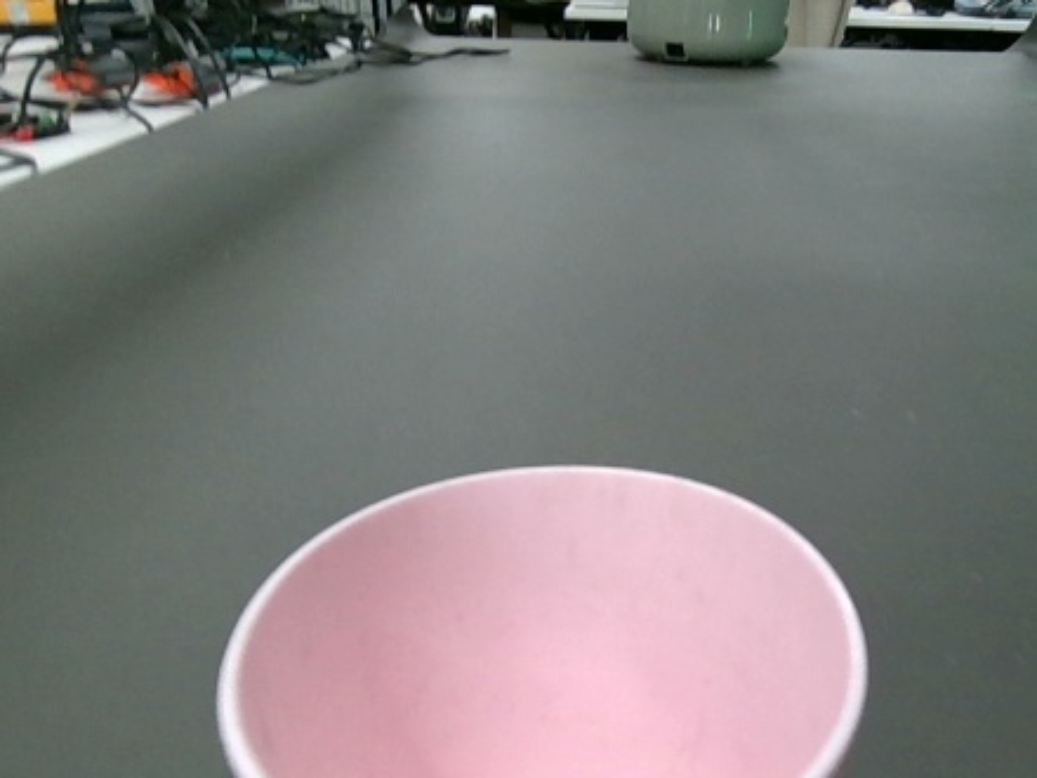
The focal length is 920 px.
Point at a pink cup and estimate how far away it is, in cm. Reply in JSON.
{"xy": [543, 708], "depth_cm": 15.2}
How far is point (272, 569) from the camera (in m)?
0.255
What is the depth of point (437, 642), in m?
0.141
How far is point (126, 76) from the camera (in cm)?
105.5
